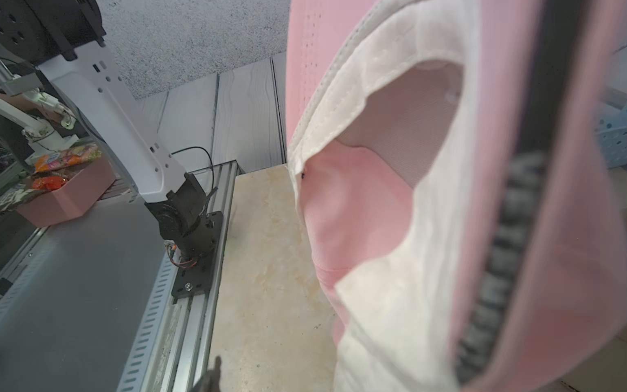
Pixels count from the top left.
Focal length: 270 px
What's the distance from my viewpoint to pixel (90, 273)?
21.1 inches
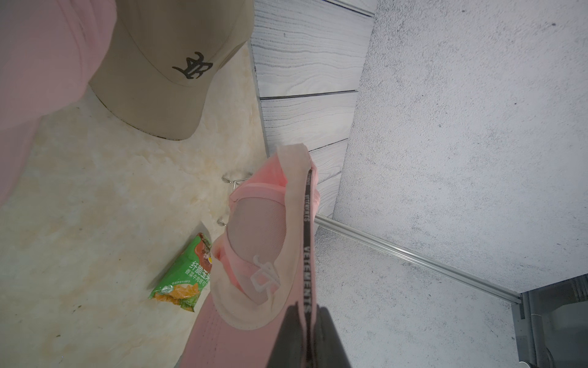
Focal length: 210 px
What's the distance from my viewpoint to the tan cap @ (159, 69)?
9.8 inches
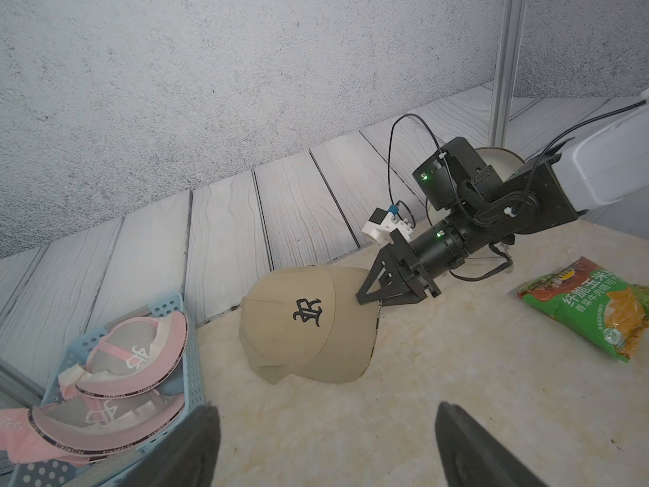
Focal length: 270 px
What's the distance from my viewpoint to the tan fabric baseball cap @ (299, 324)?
15.4 inches
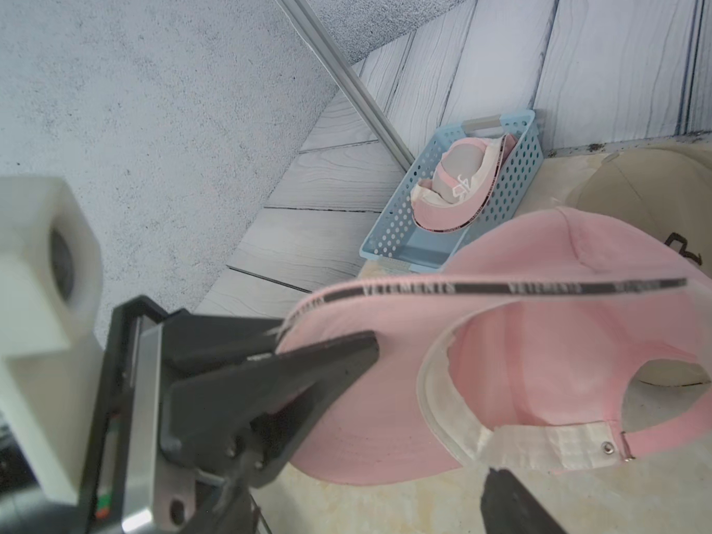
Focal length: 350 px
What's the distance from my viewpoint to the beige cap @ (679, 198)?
12.0 inches
